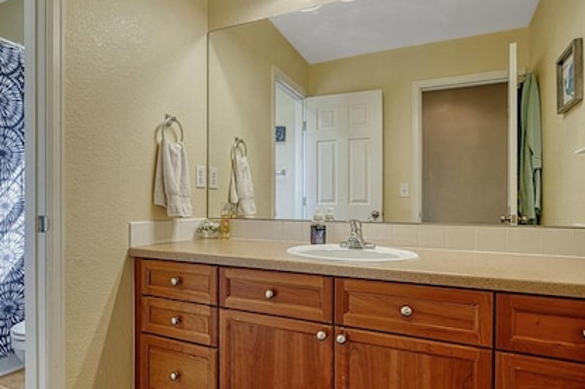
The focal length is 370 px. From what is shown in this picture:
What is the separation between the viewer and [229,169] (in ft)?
6.82

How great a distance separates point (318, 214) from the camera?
185 cm

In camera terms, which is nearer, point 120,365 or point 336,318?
point 336,318

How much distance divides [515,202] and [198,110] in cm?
159

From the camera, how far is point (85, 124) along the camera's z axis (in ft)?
4.49

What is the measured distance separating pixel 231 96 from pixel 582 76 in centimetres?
159

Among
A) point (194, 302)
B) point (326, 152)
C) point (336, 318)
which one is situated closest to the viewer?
point (336, 318)

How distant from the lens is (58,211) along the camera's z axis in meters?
1.25

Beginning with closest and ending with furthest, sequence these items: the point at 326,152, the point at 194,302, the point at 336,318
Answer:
1. the point at 336,318
2. the point at 194,302
3. the point at 326,152

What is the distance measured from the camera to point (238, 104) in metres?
2.09

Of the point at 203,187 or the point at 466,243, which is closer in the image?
the point at 466,243

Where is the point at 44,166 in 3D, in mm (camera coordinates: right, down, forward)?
(-849, -96, 1222)

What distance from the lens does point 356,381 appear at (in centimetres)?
117

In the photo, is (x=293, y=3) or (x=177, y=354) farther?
(x=293, y=3)

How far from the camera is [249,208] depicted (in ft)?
6.68

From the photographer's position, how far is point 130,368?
1.57 m

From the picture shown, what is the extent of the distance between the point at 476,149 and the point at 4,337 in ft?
9.15

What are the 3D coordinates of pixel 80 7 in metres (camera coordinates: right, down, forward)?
(-0.80, -0.70, 1.37)

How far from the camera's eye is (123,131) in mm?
1539

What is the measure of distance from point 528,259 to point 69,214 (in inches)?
65.8

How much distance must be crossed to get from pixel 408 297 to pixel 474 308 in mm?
174

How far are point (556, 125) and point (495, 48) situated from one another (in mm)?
394

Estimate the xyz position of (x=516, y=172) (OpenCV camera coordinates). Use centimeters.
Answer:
(91, -9, 155)
